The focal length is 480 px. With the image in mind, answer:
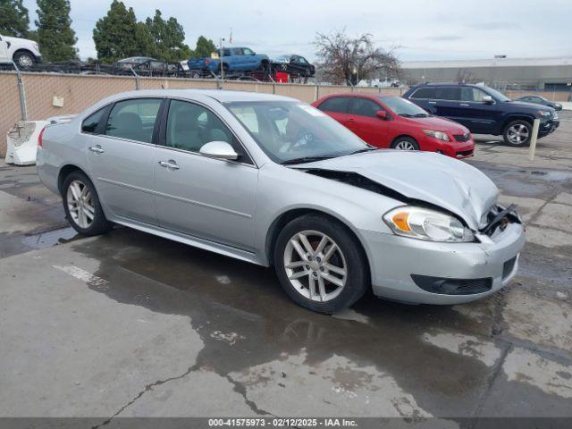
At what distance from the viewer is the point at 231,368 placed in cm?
289

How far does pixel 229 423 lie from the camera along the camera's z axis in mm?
2441

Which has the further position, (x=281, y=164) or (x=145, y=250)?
(x=145, y=250)

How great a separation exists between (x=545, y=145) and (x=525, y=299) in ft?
44.4

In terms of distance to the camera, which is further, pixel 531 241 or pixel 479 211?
pixel 531 241

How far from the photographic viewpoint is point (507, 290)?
4090 mm

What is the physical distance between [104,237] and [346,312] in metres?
2.96

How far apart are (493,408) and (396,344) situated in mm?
753

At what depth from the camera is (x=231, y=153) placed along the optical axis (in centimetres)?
371

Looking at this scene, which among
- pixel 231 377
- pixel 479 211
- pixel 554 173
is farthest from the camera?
pixel 554 173

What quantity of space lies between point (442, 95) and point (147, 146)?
12363 mm

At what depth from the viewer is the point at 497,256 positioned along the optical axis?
10.5 feet

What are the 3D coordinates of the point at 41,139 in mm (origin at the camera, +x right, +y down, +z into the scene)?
(-2821, -861, 5551)

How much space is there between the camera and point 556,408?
2.57m

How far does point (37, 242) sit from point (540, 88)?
87852 mm

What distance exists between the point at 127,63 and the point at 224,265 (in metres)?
25.2

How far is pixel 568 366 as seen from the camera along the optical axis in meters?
2.97

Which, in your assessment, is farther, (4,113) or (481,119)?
(481,119)

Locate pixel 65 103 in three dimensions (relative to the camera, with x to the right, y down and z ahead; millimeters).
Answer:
(-5308, -2681, 11586)

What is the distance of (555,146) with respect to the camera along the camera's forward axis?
1523 centimetres

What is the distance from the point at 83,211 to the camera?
5.17 m

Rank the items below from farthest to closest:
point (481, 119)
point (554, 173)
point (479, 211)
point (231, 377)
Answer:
point (481, 119) > point (554, 173) > point (479, 211) > point (231, 377)

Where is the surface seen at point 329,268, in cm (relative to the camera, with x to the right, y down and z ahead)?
(31, 39, 344)
